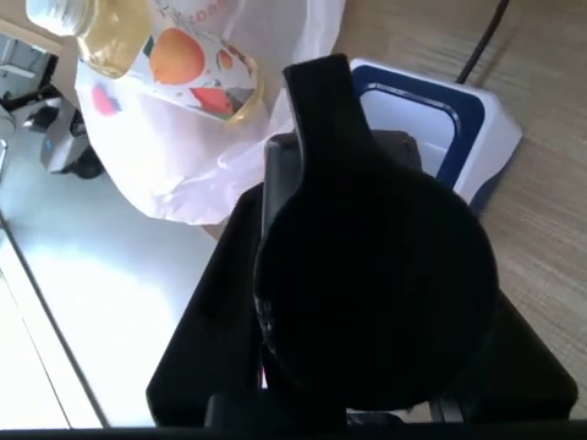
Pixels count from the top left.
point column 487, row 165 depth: 204 mm
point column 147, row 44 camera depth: 274 mm
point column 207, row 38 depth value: 311 mm
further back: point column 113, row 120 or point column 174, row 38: point column 113, row 120
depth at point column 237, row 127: 367 mm
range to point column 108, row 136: 331 mm
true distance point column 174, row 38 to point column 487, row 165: 226 mm
